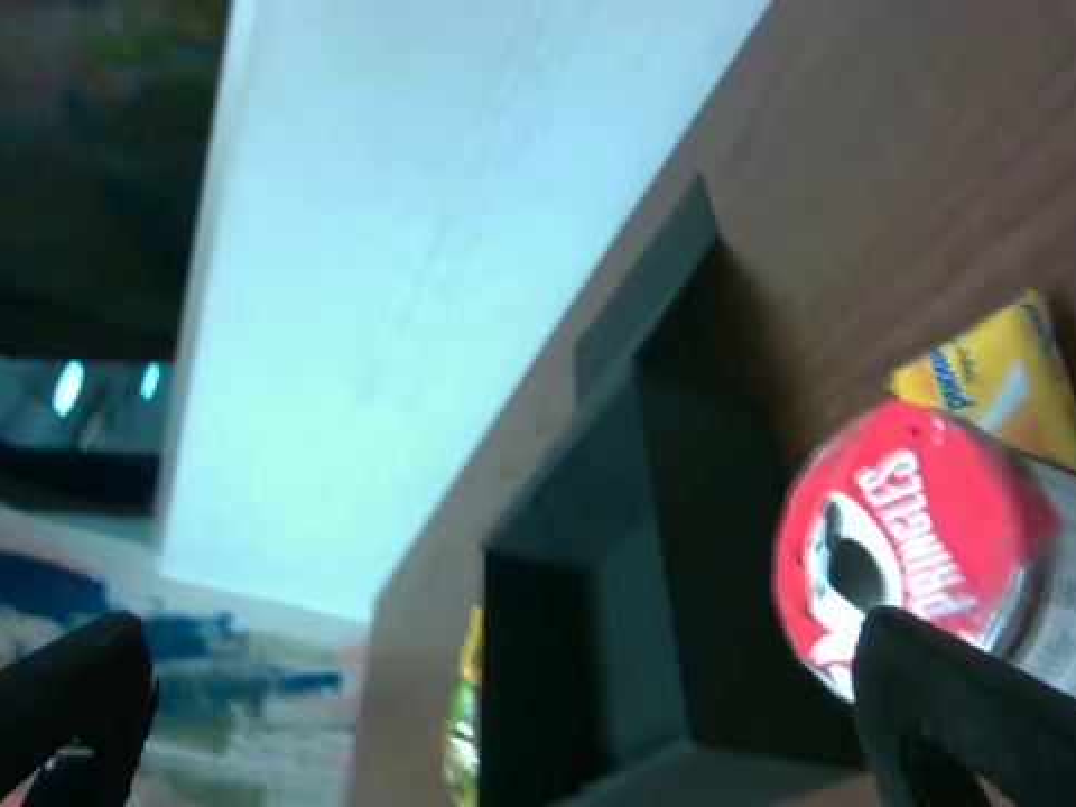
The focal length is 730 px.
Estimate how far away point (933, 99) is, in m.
0.336
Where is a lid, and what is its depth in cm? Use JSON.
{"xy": [915, 525], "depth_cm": 15.9}
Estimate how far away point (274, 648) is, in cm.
129.7
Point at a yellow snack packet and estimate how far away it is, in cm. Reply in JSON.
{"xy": [989, 377], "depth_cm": 24.1}
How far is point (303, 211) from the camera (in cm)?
70.8
